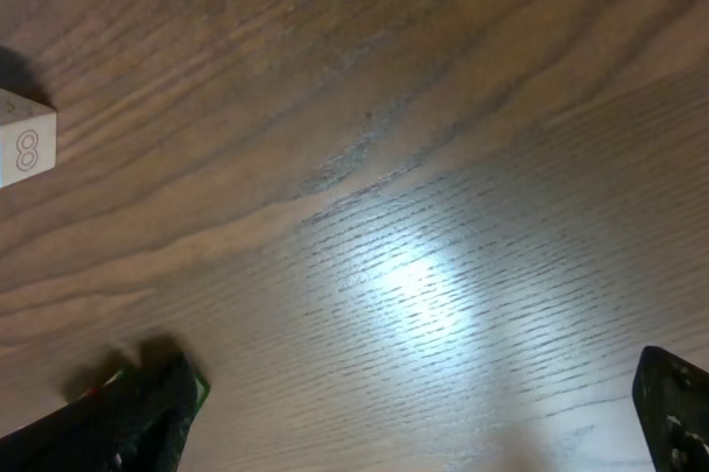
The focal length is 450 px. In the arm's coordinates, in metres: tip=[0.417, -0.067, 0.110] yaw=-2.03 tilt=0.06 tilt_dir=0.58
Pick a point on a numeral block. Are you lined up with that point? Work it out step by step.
Numeral block: pixel (14, 122)
Where the gripper would land: (420, 199)
Offset right in the picture ~ -0.166 m
Offset up in the picture ~ 0.037 m
Picture right, in the arm's axes = (cos(yaw), sin(yaw)) = (cos(-2.03), sin(-2.03)) = (-0.443, -0.896)
Picture up, in the arm's axes = (-sin(yaw), cos(yaw)) = (0.896, -0.443)
Move = offset right * picture right + offset up * picture up = -0.166 * (-0.443, -0.896) + 0.037 * (0.896, -0.443) = (0.107, 0.132) m
Target = tip + move = (0.417, -0.067) + (0.107, 0.132) = (0.524, 0.065) m
Length of the move = sqrt(0.107**2 + 0.132**2) = 0.170 m
Lined up (within 0.02 m)? 0.170 >= 0.02, so no
